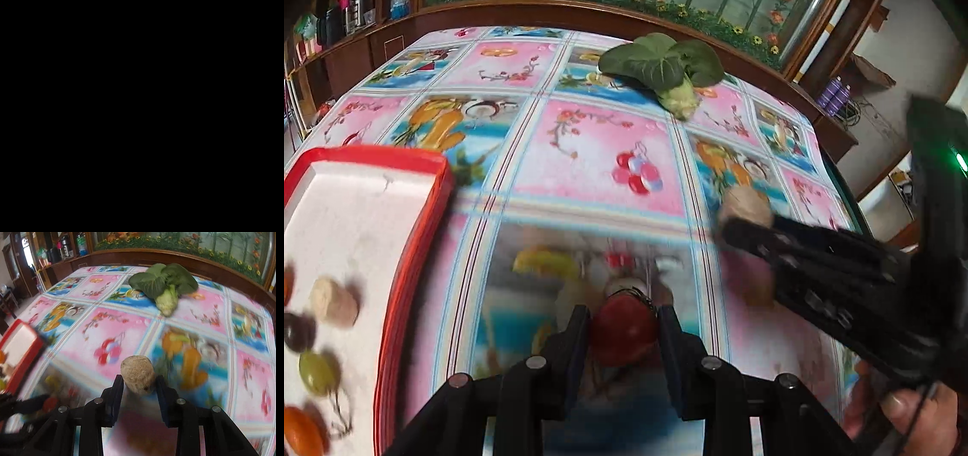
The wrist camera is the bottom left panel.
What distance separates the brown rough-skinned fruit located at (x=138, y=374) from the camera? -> around 10 cm
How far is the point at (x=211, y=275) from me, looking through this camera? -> around 74 cm
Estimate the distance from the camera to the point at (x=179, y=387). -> around 13 cm
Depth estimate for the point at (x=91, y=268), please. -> around 39 cm
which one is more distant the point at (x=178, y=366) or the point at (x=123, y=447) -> the point at (x=178, y=366)
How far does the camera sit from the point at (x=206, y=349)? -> around 16 cm
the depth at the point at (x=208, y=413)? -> around 6 cm
